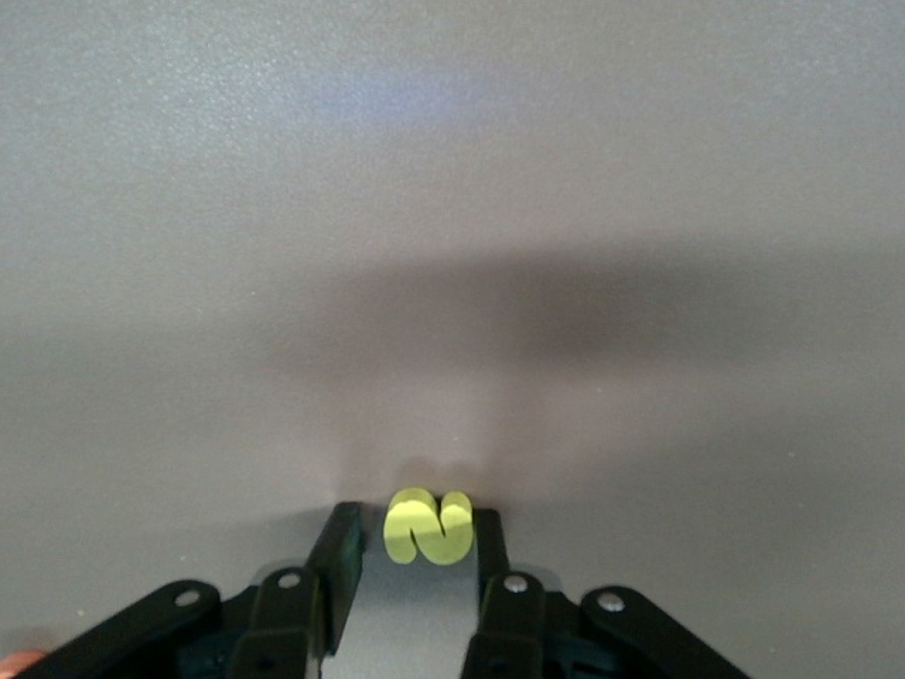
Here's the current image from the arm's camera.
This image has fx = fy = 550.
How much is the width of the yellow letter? Close to 24 mm.
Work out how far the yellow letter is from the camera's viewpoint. Approximately 148 mm.
